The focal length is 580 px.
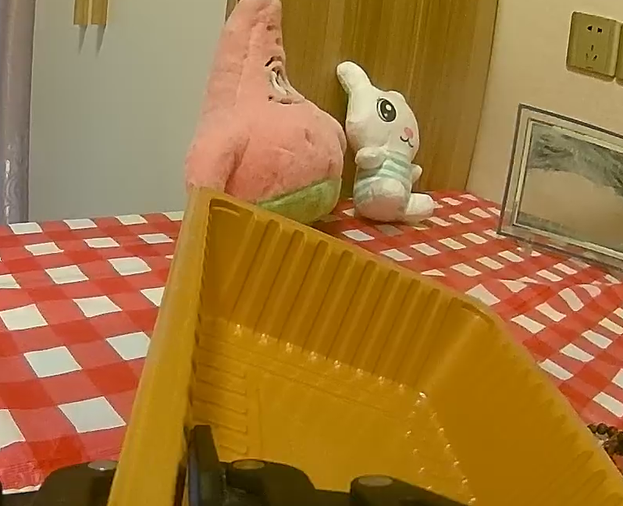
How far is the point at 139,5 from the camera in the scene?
28.40 inches

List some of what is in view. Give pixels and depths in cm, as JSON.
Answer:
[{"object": "yellow tray", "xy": [321, 348], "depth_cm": 33.9}, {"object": "checked tablecloth", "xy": [8, 315], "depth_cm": 33.3}]

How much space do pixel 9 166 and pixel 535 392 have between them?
49.02 inches

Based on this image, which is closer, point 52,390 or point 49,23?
point 52,390

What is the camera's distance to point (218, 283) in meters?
0.32

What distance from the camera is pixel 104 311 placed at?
37.1 centimetres

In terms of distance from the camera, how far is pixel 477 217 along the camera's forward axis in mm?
803

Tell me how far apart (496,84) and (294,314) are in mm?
716

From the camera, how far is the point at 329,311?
33.7 centimetres

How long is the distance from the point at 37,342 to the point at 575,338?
442mm

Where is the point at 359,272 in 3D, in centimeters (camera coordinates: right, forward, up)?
(2.8, 33.5, -1.1)

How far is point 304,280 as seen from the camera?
332 millimetres

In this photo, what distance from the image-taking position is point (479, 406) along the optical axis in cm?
30.7

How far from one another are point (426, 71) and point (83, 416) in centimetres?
68.8

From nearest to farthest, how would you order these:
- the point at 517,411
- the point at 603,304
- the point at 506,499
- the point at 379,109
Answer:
the point at 506,499
the point at 517,411
the point at 603,304
the point at 379,109

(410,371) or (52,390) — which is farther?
(410,371)

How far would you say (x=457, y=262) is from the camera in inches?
24.23

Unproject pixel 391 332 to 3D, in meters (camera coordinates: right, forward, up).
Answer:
(0.049, 0.345, -0.046)
